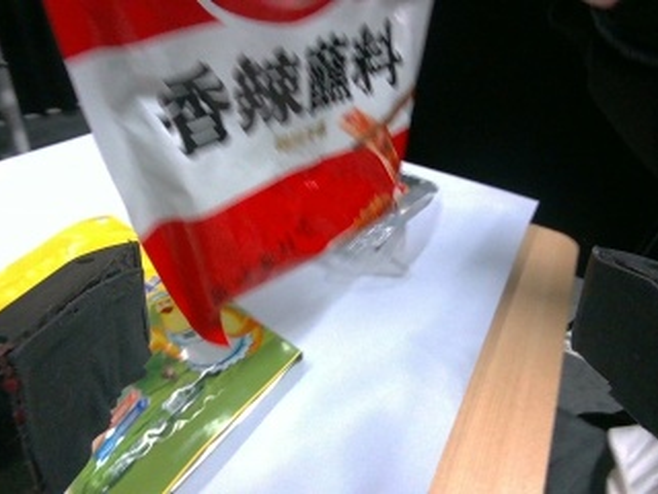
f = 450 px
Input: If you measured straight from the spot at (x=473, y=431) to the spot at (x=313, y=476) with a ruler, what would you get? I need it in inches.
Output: 4.5 inches
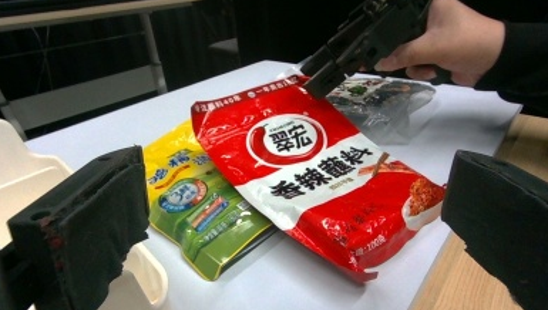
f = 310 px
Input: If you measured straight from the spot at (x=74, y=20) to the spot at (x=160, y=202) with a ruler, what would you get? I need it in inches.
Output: 45.0 inches
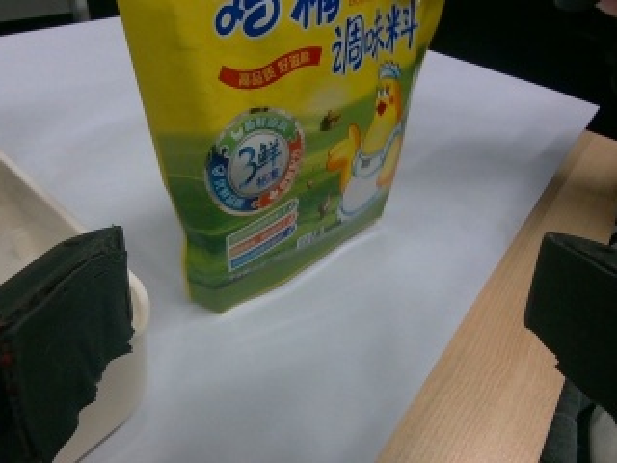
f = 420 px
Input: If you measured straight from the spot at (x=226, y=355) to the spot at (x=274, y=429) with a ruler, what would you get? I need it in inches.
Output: 1.5 inches
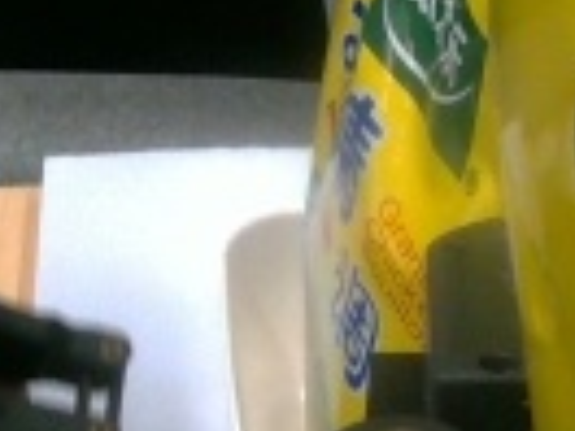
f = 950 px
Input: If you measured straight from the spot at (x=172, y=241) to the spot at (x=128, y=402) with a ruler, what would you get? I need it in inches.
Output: 3.6 inches
